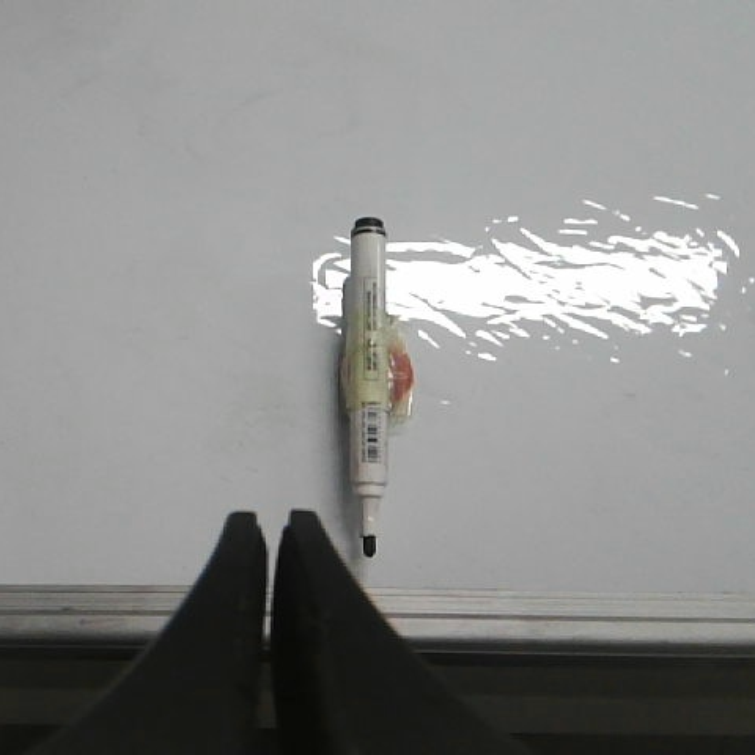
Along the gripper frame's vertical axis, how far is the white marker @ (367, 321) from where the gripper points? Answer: The gripper should go 0.029m down.
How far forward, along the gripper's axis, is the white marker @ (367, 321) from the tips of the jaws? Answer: 0.199m from the fingertips.
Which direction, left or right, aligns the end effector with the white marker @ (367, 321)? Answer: Pretty sure it's right.
